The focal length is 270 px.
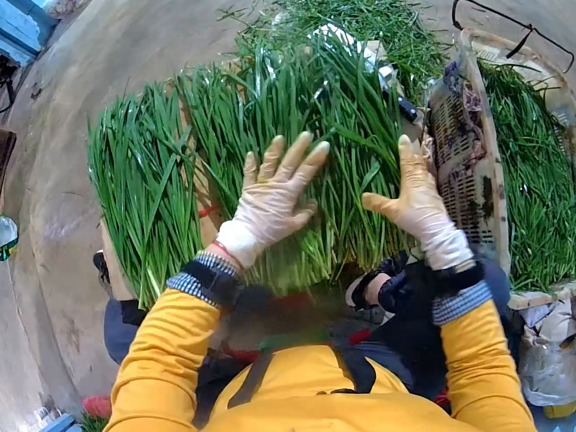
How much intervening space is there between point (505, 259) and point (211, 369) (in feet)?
2.027

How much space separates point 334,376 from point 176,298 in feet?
0.717

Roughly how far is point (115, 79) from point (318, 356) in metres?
1.314

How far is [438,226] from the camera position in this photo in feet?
0.999

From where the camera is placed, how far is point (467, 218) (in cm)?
56.5

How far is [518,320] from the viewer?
0.721 meters

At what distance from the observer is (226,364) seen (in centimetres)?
47.3

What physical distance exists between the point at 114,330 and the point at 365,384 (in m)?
0.498

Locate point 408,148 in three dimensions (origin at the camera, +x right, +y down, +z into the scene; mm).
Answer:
(181, -104, 377)

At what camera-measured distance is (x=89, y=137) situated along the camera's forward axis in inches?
18.26

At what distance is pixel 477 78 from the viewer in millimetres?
439

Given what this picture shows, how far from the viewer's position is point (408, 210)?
0.329m

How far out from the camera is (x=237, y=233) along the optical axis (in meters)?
0.335

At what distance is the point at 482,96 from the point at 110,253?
2.745 ft

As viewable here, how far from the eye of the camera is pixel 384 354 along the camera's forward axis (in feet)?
1.143

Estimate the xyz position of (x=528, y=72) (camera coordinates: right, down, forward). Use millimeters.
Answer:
(749, -476, 513)

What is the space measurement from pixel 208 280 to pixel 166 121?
12.61 inches

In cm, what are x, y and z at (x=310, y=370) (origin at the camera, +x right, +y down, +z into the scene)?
(2.9, 20.4, 31.9)
